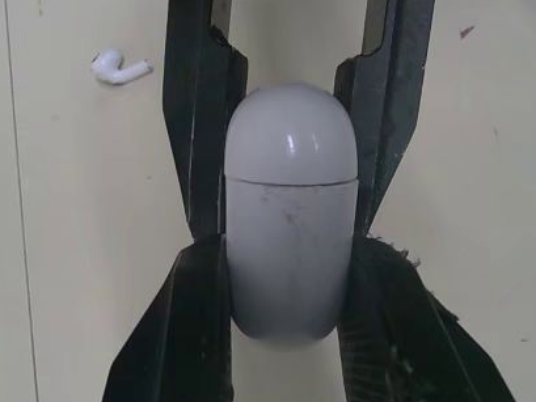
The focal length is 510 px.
Query: Find the true width of the white earbud case.
Result: approx. 2.0 centimetres
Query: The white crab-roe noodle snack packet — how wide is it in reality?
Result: I don't see a white crab-roe noodle snack packet.
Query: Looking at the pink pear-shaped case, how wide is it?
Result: I can't find the pink pear-shaped case in this picture.
